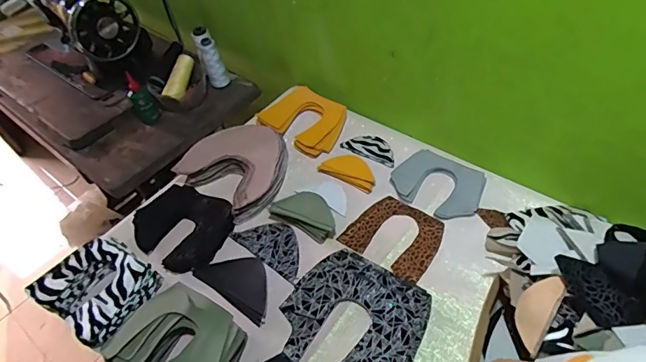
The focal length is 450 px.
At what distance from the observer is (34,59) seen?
1.216 metres

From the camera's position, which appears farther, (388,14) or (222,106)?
(222,106)

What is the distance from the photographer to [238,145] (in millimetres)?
852

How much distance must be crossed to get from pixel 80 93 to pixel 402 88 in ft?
2.494

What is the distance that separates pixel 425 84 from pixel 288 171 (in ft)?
0.950

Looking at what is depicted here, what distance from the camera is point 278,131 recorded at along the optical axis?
90.0 centimetres

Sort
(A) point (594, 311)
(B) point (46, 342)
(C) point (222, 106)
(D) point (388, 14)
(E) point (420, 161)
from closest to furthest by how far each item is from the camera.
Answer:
(A) point (594, 311) → (D) point (388, 14) → (E) point (420, 161) → (C) point (222, 106) → (B) point (46, 342)

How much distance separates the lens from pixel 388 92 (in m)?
0.827

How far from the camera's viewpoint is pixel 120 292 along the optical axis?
68.6 cm

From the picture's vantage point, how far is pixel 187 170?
828mm

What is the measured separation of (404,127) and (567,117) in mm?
325

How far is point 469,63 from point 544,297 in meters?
0.352

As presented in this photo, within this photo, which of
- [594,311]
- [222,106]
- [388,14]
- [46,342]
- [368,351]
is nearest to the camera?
[594,311]

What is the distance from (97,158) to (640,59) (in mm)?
974

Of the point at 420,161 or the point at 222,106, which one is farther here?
the point at 222,106

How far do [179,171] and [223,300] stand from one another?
27.0 centimetres

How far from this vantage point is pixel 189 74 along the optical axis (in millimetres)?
1025

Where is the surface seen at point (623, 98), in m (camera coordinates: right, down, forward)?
(0.367, -0.101, 0.529)

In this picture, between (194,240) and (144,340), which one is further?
(194,240)

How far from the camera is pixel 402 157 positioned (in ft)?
2.727

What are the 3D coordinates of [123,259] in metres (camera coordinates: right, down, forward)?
(-0.308, 0.122, 0.726)

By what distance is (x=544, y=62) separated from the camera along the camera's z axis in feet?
1.911

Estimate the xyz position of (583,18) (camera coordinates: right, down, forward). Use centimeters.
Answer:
(30.3, -18.9, 50.6)
